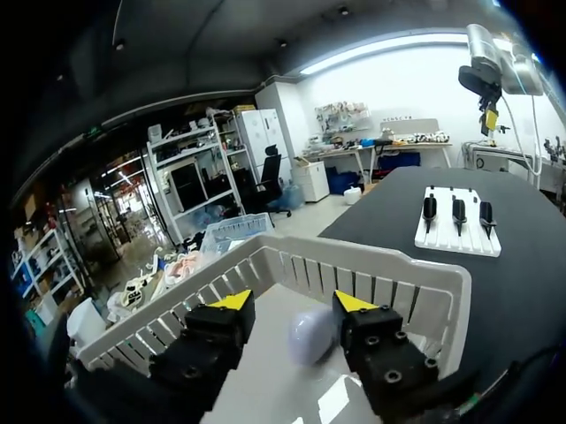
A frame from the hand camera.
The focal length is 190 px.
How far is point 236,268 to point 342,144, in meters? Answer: 3.6 m.
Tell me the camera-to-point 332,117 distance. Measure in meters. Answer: 3.2 m.
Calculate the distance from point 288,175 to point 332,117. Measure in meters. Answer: 1.5 m.
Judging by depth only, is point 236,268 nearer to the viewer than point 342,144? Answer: Yes.
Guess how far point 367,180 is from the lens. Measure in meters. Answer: 2.8 m.
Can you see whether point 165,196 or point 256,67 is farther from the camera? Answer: Point 256,67.
